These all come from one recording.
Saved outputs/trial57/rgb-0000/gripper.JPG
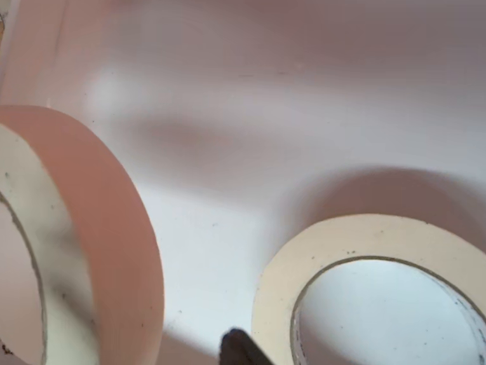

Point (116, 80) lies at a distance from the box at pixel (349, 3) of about 164 mm.
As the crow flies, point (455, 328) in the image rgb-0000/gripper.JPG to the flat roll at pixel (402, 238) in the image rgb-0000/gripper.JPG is 56 mm.
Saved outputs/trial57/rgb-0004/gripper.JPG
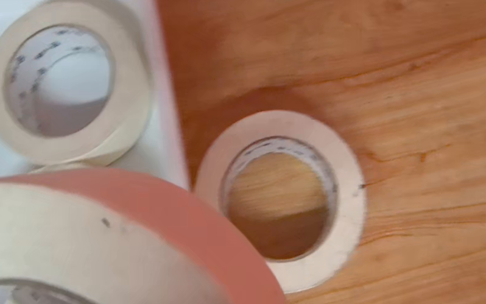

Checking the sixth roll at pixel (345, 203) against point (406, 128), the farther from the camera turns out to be point (406, 128).
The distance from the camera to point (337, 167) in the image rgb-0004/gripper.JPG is 280 mm.
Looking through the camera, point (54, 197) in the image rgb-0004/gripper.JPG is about 73 mm away.
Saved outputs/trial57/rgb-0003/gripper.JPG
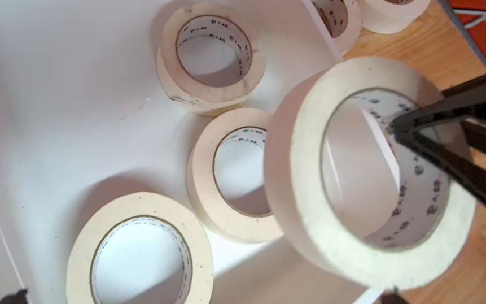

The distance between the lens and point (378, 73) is 236 mm.
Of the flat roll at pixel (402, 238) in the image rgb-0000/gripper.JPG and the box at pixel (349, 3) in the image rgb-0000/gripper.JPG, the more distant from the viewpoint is the box.
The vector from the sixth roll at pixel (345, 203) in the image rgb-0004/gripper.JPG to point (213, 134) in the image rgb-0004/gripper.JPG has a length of 114 mm.
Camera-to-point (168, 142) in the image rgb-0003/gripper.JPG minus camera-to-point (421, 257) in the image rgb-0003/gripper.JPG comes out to 148 mm.
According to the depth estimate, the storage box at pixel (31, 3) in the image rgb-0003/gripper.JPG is 369 mm from the camera.
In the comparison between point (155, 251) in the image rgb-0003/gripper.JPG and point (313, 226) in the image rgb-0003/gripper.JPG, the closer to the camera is point (313, 226) in the image rgb-0003/gripper.JPG.
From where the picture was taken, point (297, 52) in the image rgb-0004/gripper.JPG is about 340 mm away.
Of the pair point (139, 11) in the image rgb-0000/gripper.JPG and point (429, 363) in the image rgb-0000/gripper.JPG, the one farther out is point (139, 11) in the image rgb-0000/gripper.JPG.
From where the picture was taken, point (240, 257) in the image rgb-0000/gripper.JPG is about 291 mm away.
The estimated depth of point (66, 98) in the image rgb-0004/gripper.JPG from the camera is 337 mm.
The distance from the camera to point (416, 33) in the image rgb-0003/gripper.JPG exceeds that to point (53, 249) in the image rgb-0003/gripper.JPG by 202 mm.
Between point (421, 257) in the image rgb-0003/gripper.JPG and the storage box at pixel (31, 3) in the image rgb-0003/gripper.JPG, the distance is 406 mm.
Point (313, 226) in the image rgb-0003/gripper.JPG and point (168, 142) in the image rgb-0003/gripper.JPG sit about 209 mm from each other.
